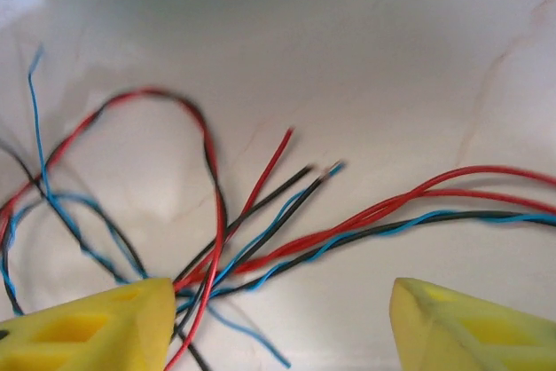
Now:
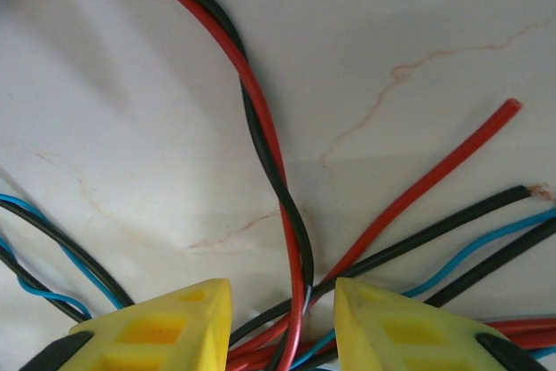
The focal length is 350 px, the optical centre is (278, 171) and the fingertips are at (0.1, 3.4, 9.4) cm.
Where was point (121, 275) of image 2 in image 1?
[137, 242]
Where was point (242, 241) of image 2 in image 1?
[197, 212]
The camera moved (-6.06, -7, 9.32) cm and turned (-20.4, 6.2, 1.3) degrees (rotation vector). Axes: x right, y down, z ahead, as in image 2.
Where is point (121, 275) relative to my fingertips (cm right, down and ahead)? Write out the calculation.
In image 1: (137, 242)
Lens distortion: small
Without the rotation = (137, 242) rotated by (20.4, -6.2, -1.3) degrees = (93, 120)
Parallax in y = 120 - 275 = -155 px
Pixels from centre = 120 - 171 = -51 px
Depth = (focal length · move down - pixels from centre · move ahead) / parallax = (350 · (-7) - (-51) · 9.32) / (-155) = (-2450 - (-475.32)) / (-155) = -1974.68 / (-155) = 12.7 cm
Right of the camera = (x - centre x) · depth / focal length = (121 - 278) · 12.7 / 350 = -5.7 cm
Down from the camera = (y - centre y) · depth / focal length = (275 - 171) · 12.7 / 350 = 3.8 cm
Offset = (right, down, depth) - fingertips = (-5.7, 3.8, 12.7) - (0.1, 3.4, 9.4) = (-5.8, 0.4, 3.3) cm
Between the fingers? no
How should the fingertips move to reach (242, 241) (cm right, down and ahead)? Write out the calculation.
In image 1: (197, 212)
Lens distortion: small
Without the rotation = (197, 212) rotated by (20.4, -6.2, -1.3) degrees = (153, 87)
Parallax in y = 87 - 241 = -154 px
Pixels from centre = 87 - 171 = -84 px
Depth = (focal length · move down - pixels from centre · move ahead) / parallax = (350 · (-7) - (-84) · 9.32) / (-154) = (-2450 - (-782.88)) / (-154) = -1667.12 / (-154) = 10.8 cm
Right of the camera = (x - centre x) · depth / focal length = (242 - 278) · 10.8 / 350 = -1.1 cm
Down from the camera = (y - centre y) · depth / focal length = (241 - 171) · 10.8 / 350 = 2.2 cm
Offset = (right, down, depth) - fingertips = (-1.1, 2.2, 10.8) - (0.1, 3.4, 9.4) = (-1.2, -1.2, 1.4) cm
Between the fingers? no
